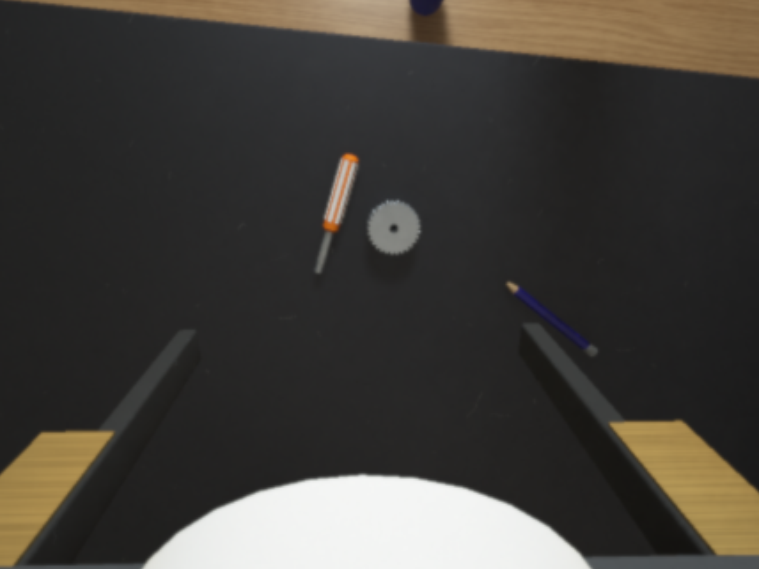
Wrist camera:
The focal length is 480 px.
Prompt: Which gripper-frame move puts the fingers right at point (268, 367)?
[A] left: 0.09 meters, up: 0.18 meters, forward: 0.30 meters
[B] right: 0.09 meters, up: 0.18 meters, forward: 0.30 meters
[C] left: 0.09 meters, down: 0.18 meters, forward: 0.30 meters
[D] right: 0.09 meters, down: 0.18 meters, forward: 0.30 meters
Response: C

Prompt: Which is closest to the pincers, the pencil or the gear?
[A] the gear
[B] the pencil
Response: A

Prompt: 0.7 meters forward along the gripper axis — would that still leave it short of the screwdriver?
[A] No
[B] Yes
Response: A

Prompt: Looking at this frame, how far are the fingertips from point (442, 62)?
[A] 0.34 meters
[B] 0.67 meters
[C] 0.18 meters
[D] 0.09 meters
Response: A

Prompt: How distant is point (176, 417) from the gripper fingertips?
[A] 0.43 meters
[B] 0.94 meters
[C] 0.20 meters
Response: A

